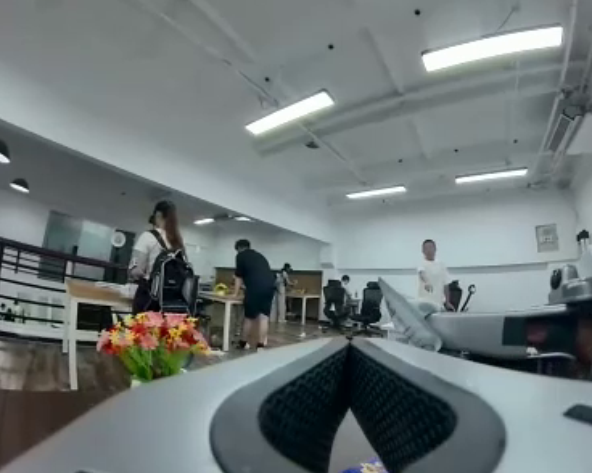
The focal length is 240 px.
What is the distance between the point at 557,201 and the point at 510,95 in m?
2.933

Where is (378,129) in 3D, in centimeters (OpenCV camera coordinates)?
(125.7, -169.4, 343.2)

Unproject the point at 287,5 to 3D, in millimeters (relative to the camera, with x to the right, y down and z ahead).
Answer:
(-208, -2354, 1923)

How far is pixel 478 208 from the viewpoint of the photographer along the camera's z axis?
13.268 ft

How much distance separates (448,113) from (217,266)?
21.231 ft

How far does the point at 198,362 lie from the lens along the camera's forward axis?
8.333 feet

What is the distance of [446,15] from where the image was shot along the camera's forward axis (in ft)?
5.091

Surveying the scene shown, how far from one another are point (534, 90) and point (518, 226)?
288.6 centimetres

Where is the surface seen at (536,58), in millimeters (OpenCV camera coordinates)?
(2555, -1995, 1444)

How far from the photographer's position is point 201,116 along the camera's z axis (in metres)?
3.554

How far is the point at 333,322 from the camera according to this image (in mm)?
5099

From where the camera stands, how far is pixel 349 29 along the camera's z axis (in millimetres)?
2059

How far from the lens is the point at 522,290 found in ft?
10.895

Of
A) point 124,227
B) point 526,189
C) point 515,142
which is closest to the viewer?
point 515,142

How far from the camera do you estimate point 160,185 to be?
317.8cm

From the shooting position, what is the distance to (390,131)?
133.81 inches

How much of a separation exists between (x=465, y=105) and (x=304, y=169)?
3341mm

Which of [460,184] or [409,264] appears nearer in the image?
[460,184]

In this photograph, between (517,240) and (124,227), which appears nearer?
(517,240)

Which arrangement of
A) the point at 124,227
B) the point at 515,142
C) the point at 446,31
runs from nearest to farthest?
1. the point at 446,31
2. the point at 515,142
3. the point at 124,227

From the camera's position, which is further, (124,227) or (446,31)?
(124,227)

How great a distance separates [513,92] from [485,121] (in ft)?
2.688

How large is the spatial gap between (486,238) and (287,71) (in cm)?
464.7
